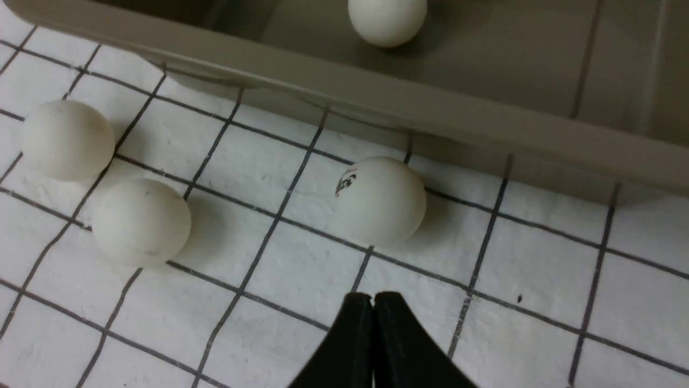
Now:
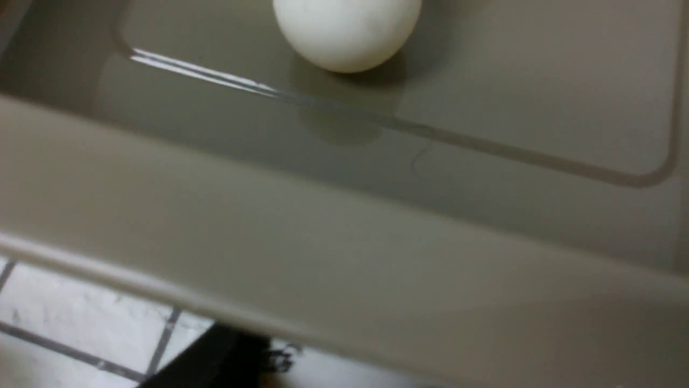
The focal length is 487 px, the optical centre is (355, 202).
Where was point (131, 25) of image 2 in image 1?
[270, 38]
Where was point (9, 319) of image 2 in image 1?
[207, 183]
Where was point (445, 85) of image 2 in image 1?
[443, 73]
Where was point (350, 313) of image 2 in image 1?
[374, 100]
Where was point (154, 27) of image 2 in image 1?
[282, 40]
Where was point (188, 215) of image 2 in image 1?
[331, 76]
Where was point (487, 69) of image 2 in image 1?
[469, 65]
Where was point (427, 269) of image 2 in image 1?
[396, 90]
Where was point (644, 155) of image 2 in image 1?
[555, 112]
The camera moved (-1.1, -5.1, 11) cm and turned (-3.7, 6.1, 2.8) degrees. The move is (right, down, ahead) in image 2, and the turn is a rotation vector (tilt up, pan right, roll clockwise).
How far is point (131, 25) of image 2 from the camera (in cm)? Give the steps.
Same point in image 1: (270, 38)
Lens distortion: small
Without the rotation = (270, 38) rotated by (3.7, -6.1, -2.8) degrees = (203, 3)
Shift in x = 203 − 131 = 72 px
Pixels from centre = 203 − 355 = -152 px
Depth = (focal length × move right − pixels from centre × move ahead) ÷ shift = (487 × (-1.1) − (-152) × 11) ÷ 72 = (-535.7 − (-1672)) ÷ 72 = 1136.3 ÷ 72 = 15.8 cm
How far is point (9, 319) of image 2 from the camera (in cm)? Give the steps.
Same point in image 1: (207, 183)
Lens distortion: small
Without the rotation = (207, 183) rotated by (3.7, -6.1, -2.8) degrees = (146, 159)
Shift in y = 159 − 319 = -160 px
Pixels from centre = 159 − 202 = -43 px
Depth = (focal length × move down − pixels from centre × move ahead) ÷ shift = (487 × (-5.1) − (-43) × 11) ÷ (-160) = (-2483.7 − (-473)) ÷ (-160) = -2010.7 ÷ (-160) = 12.6 cm
